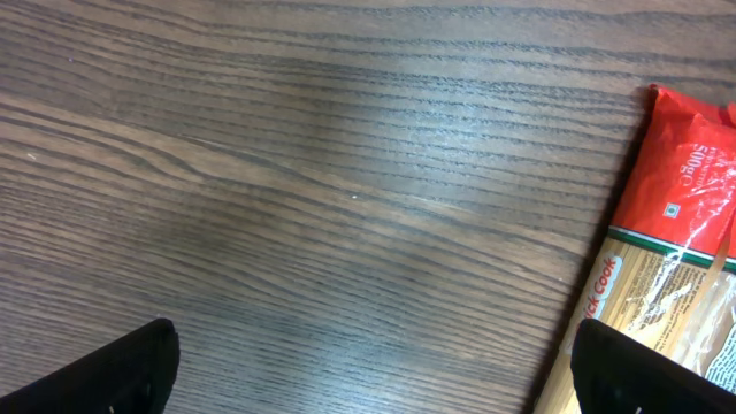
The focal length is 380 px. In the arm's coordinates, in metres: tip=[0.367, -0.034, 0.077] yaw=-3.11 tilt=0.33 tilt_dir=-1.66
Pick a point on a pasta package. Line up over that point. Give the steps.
Pasta package: at (660, 286)
Spot straight below the gripper: (361, 257)
Offset right in the picture ~ 0.132 m
Offset up in the picture ~ -0.008 m
Picture right, in the arm's axes = (cos(yaw), sin(yaw)) = (cos(-3.11), sin(-3.11)) = (-1.000, -0.032)
Picture up, in the arm's axes = (-sin(yaw), cos(yaw)) = (0.032, -1.000)
Move = offset right * picture right + offset up * picture up = 0.132 * (-1.000, -0.032) + (-0.008) * (0.032, -1.000) = (-0.132, 0.004) m
Goal = tip + move = (0.367, -0.034) + (-0.132, 0.004) = (0.235, -0.030) m
Distance to move = sqrt((-0.132)**2 + 0.004**2) = 0.132 m
Lined up before moving (within 0.02 m)? 0.132 >= 0.02, so no
